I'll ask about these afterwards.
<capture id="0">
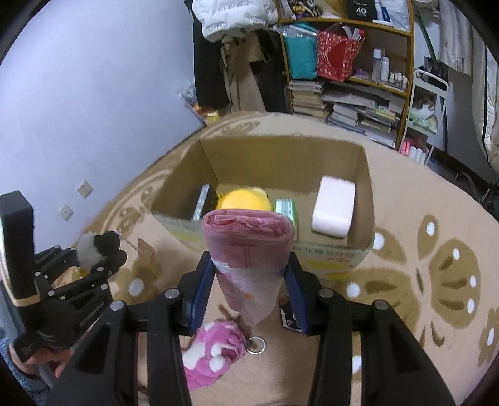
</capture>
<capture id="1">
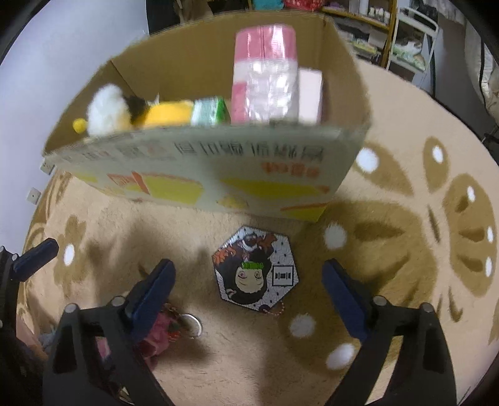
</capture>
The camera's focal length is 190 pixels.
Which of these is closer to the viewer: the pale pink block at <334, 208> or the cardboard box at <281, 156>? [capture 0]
the pale pink block
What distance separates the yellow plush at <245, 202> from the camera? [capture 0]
10.7 inches
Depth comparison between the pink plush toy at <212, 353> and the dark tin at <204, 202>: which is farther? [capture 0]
the dark tin
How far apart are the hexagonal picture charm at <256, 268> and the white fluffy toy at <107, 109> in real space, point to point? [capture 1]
7.5 inches
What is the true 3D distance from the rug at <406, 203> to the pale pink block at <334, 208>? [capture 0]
7.2 inches
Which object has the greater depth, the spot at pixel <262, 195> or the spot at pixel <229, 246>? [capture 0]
the spot at pixel <262, 195>
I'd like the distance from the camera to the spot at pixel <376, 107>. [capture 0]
30.1 inches
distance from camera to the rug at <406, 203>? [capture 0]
10.4 inches
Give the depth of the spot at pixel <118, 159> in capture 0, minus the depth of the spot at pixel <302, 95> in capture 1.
33.6 inches
